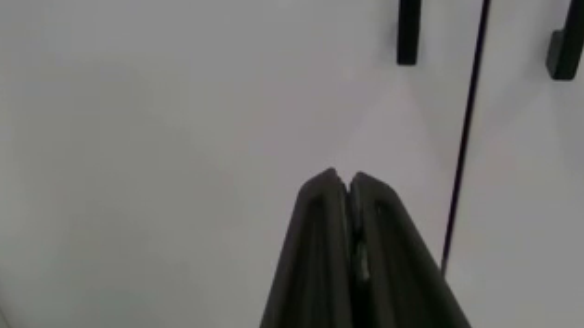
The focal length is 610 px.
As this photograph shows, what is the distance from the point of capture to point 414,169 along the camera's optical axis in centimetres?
37.3

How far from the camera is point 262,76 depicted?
0.356 m

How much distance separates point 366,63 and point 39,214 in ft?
0.898

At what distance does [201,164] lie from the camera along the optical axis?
400mm

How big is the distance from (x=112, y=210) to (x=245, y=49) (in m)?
0.171

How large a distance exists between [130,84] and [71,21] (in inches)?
1.87

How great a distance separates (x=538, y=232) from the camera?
1.258 feet

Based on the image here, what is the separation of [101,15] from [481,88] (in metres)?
0.216

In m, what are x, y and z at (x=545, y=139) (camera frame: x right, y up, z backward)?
(0.145, 0.013, -0.346)

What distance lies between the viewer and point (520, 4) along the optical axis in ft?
1.006

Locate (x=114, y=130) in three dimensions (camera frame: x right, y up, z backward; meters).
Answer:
(-0.115, 0.021, -0.399)

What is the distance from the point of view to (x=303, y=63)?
34.7 centimetres

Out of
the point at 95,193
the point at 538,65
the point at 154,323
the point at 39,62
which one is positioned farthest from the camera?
the point at 154,323

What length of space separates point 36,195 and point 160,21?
18.3 cm

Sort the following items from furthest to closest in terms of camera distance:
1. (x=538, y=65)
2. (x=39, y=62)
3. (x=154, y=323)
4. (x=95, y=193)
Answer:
(x=154, y=323), (x=95, y=193), (x=39, y=62), (x=538, y=65)

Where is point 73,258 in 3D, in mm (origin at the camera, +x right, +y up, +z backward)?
(-173, -76, -480)

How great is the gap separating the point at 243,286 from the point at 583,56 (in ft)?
0.922

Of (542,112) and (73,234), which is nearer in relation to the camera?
(542,112)

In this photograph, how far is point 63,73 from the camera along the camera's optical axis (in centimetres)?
38.0

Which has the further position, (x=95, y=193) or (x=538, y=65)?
(x=95, y=193)

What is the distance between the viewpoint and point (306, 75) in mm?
350

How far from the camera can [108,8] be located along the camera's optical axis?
0.348m

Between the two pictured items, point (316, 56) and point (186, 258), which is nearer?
point (316, 56)
